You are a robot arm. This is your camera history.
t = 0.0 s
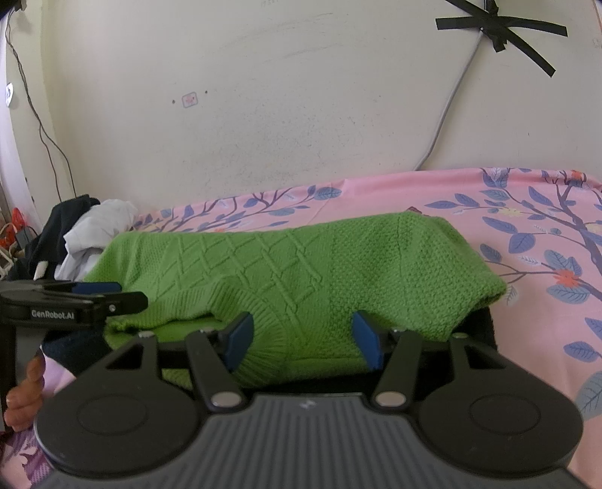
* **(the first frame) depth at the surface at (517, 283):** 183 mm.
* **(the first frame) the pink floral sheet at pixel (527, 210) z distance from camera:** 294 mm.
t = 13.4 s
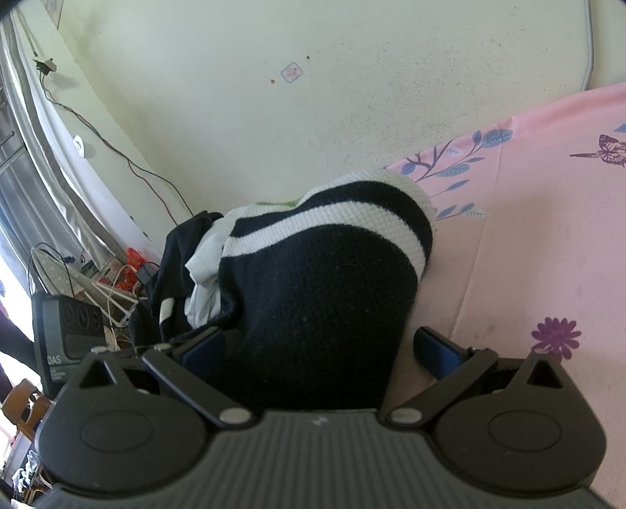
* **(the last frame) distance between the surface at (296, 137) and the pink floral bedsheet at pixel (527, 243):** 395 mm.
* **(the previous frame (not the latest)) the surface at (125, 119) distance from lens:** 487 mm.
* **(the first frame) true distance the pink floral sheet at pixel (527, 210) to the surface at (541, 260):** 144 mm.
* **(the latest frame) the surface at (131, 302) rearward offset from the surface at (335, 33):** 528 mm.
